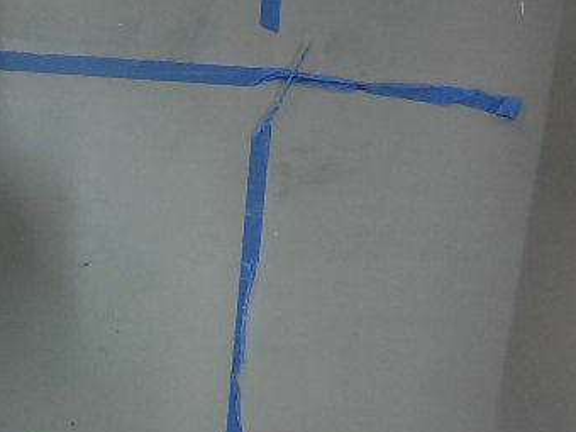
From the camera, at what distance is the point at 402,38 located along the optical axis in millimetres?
419

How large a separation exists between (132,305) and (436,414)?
18.9cm

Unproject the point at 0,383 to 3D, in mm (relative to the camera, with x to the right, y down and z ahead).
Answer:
(-168, 98, 443)

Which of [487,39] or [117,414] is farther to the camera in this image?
[117,414]

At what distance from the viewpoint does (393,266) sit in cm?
44.5

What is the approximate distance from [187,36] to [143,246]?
0.115m

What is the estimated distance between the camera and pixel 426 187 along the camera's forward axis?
437 millimetres

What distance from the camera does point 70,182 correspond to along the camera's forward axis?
42.2 centimetres

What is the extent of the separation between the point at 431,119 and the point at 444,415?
173 millimetres

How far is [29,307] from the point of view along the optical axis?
435 mm

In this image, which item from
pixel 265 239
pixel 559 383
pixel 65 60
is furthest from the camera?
pixel 559 383

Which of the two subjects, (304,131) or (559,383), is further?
(559,383)

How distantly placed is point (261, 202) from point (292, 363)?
96 mm

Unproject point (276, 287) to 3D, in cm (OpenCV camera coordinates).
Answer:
(-0.6, 4.0, 44.3)

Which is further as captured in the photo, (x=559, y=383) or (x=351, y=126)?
(x=559, y=383)

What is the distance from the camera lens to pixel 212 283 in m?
0.440

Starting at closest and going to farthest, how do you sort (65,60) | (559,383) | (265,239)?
(65,60), (265,239), (559,383)

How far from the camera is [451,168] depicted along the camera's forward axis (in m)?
0.436

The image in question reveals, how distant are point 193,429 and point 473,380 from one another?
16.6cm

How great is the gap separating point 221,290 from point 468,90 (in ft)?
0.558

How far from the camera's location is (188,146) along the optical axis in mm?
423

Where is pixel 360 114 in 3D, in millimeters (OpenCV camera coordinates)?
(37, -53, 426)

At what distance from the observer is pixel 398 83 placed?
424 millimetres
